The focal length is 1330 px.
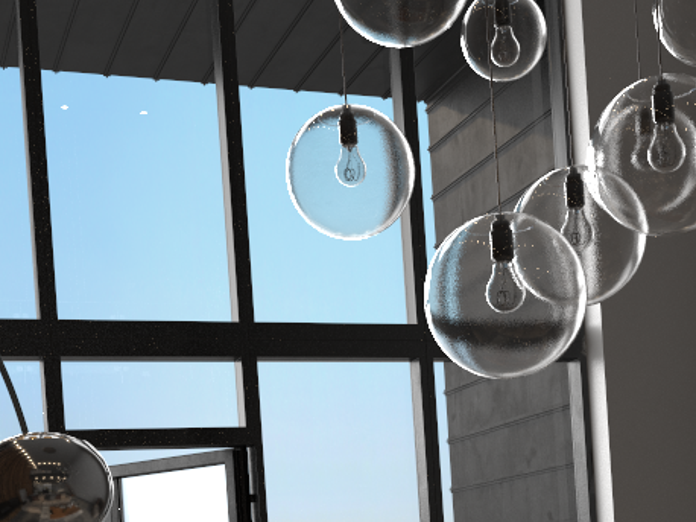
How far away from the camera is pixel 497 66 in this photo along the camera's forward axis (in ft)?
8.88

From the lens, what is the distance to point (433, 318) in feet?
6.41

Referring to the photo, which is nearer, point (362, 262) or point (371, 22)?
point (371, 22)

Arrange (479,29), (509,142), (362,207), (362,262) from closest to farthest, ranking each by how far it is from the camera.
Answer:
(362,207) < (479,29) < (362,262) < (509,142)

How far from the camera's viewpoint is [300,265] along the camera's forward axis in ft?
20.7

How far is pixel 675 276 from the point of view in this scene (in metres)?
6.68

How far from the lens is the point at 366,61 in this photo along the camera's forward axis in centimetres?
668

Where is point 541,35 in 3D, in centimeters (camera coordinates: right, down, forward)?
(37, -42, 271)

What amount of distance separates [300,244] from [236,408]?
0.83 m

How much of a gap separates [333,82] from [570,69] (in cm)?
120

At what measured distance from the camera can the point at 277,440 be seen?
239 inches

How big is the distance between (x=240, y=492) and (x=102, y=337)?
0.90 m

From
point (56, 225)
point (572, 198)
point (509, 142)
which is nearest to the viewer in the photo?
point (572, 198)

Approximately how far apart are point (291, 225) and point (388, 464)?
118 cm

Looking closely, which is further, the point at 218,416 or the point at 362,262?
the point at 362,262

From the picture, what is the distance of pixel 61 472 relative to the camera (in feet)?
9.62

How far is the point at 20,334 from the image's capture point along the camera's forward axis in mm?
5714

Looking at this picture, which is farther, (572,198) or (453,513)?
(453,513)

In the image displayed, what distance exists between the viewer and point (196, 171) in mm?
6265

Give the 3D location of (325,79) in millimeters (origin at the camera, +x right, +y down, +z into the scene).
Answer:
(-96, -807, 6591)

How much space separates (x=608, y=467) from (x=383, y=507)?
111cm

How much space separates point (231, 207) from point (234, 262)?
0.79 ft

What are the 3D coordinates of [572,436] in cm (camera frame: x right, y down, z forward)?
(111, 84, 659)
